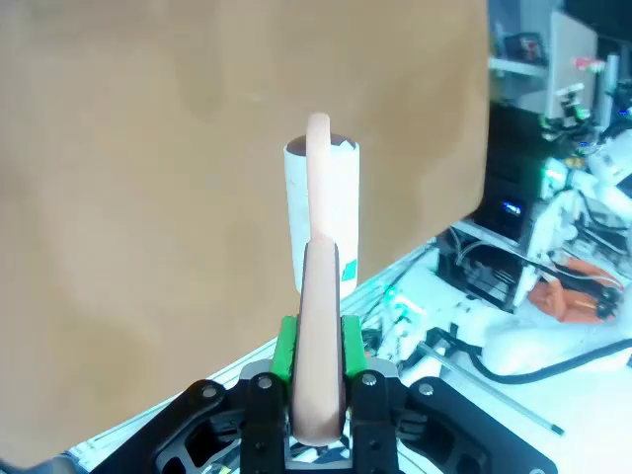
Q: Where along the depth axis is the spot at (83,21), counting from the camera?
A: ~9.5 inches
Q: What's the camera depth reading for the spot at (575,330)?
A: ~24.6 inches
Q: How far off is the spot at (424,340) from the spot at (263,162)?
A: ~37.7 inches
